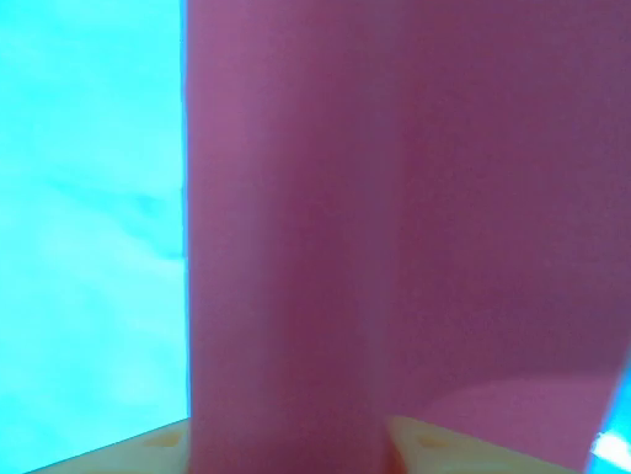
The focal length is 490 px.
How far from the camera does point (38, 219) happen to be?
180 mm

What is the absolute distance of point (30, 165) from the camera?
0.574 ft

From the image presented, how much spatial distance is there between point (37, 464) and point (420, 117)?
9.55 inches

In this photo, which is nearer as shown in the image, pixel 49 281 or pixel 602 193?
pixel 602 193

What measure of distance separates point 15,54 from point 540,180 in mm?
171

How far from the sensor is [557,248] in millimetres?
102

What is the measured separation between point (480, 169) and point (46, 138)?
146 millimetres

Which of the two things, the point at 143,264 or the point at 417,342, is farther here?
the point at 143,264

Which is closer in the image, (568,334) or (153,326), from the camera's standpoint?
(568,334)

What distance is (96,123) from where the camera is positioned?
15.5 centimetres

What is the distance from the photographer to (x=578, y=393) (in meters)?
0.106

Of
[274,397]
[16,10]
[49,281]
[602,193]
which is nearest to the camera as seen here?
[274,397]

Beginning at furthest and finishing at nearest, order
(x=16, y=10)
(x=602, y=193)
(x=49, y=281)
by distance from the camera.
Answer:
(x=49, y=281) → (x=16, y=10) → (x=602, y=193)

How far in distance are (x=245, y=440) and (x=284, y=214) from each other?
0.032m

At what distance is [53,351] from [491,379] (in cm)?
17.4

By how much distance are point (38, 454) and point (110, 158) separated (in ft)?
0.529

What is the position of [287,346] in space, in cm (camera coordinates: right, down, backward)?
(-0.4, 1.5, -6.5)

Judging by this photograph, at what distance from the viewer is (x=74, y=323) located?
0.609 feet

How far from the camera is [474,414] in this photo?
11.6 cm

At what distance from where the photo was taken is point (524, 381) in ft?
0.360

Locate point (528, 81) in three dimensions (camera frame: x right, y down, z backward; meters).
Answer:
(0.042, -0.031, -0.098)

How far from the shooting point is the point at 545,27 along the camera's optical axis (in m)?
0.095

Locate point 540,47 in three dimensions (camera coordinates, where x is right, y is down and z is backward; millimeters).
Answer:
(43, -36, -96)
